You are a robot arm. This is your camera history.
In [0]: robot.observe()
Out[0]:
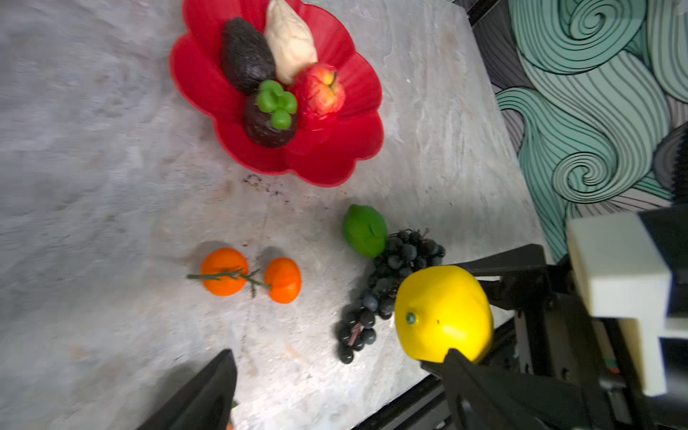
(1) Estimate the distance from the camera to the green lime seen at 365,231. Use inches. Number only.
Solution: 11.4
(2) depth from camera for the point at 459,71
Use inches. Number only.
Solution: 22.3
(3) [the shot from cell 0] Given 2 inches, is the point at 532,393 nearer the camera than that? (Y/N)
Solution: N.
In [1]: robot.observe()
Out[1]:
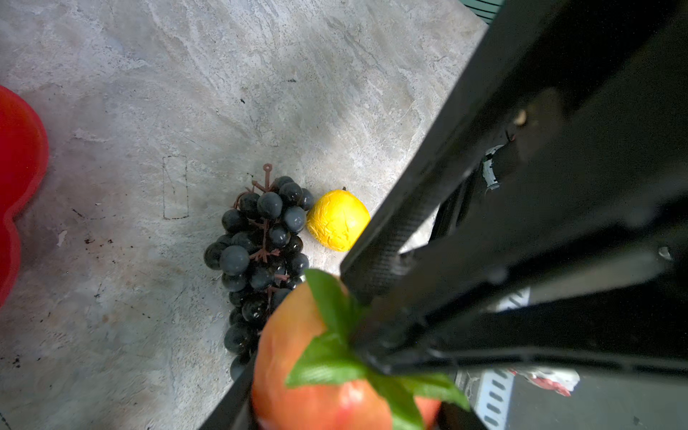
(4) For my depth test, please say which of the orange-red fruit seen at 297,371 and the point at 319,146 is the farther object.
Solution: point at 319,146
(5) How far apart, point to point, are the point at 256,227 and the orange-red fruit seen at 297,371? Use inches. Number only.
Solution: 6.0
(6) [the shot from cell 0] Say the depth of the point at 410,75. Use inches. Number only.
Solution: 18.6
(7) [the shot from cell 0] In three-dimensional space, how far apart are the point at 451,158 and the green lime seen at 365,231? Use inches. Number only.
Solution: 11.6
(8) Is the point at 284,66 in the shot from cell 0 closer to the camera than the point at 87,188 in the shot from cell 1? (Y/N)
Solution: N.
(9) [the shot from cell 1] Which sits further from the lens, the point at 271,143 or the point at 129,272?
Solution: point at 271,143
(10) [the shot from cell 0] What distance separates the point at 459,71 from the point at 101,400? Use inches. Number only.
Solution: 29.9
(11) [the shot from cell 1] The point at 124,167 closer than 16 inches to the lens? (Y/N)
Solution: Y.
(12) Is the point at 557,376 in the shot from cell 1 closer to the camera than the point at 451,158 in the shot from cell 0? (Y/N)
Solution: Y.
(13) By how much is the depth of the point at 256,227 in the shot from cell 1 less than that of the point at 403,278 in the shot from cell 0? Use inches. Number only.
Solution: 4.2
